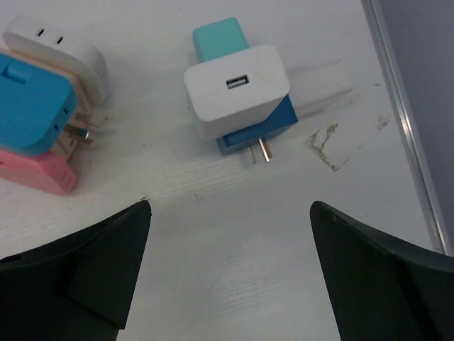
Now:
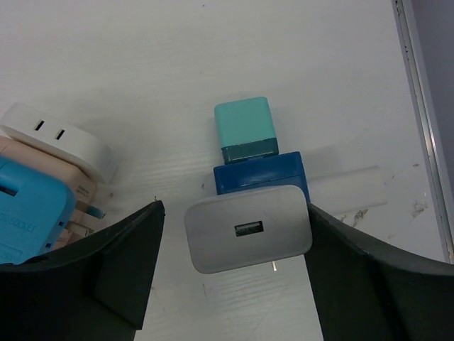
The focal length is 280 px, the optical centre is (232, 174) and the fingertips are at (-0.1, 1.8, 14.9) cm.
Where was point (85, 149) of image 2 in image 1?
[83, 52]
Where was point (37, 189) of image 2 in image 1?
[43, 80]
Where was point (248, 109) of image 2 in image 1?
[222, 29]
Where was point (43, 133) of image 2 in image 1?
[44, 38]
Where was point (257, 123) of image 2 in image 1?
[231, 39]
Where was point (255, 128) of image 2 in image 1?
[230, 43]
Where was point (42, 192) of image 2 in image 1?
[48, 82]
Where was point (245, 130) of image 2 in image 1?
[221, 46]
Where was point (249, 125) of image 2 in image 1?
[224, 41]
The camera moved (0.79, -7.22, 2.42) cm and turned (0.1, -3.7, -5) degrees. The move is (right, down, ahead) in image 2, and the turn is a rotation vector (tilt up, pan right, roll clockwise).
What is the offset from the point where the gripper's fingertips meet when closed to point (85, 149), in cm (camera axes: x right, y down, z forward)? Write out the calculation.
Match in image 1: (83, 52)
Lens distortion: small
With the camera's turn undone = (83, 52) rotated by (-0.1, 3.7, 5) degrees = (116, 45)
Parallax in y = 45 − 149 = -104 px
Pixels from centre = 45 − 174 = -129 px
Depth = (focal length × move down − pixels from centre × move ahead) ÷ parallax = (280 × (-7.22) − (-129) × 2.42) ÷ (-104) = (-2021.6 − (-312.18)) ÷ (-104) = -1709.42 ÷ (-104) = 16.4 cm
Right of the camera = (x − centre x) × depth ÷ focal length = (85 − 232) × 16.4 ÷ 280 = -8.6 cm
Down from the camera = (y − centre y) × depth ÷ focal length = (149 − 174) × 16.4 ÷ 280 = -1.5 cm
From the fingertips = (right, down, depth) − fingertips = (-8.6, -1.5, 16.4) − (-0.1, 1.8, 14.9) = (-8.5, -3.3, 1.5) cm
Is that point where the fingertips would close? no
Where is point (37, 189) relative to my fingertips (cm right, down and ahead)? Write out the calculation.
Match in image 1: (43, 80)
Lens distortion: small
With the camera's turn undone = (43, 80) rotated by (-0.1, 3.7, 5) degrees = (77, 69)
Parallax in y = 69 − 189 = -120 px
Pixels from centre = 69 − 174 = -105 px
Depth = (focal length × move down − pixels from centre × move ahead) ÷ parallax = (280 × (-7.22) − (-105) × 2.42) ÷ (-120) = (-2021.6 − (-254.1)) ÷ (-120) = -1767.5 ÷ (-120) = 14.7 cm
Right of the camera = (x − centre x) × depth ÷ focal length = (37 − 232) × 14.7 ÷ 280 = -10.2 cm
Down from the camera = (y − centre y) × depth ÷ focal length = (189 − 174) × 14.7 ÷ 280 = 0.8 cm
From the fingertips = (right, down, depth) − fingertips = (-10.2, 0.8, 14.7) − (-0.1, 1.8, 14.9) = (-10.1, -1.0, -0.2) cm
Is that point where the fingertips would close? no
